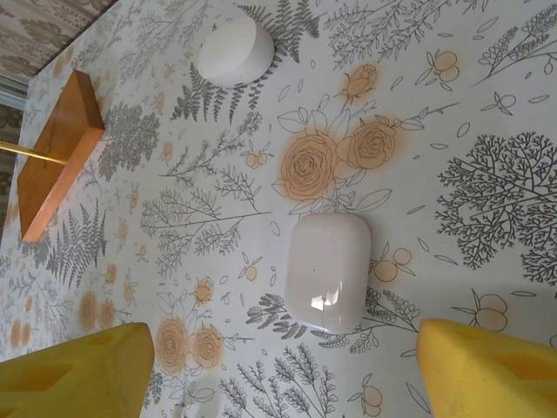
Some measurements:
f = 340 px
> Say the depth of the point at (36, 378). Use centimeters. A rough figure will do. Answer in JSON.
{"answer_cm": 7}
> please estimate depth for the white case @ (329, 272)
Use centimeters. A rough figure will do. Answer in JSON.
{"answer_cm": 16}
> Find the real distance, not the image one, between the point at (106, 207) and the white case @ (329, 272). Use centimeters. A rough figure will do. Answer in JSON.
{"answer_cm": 29}
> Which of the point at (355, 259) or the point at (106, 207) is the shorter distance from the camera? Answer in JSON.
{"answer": "point at (355, 259)"}
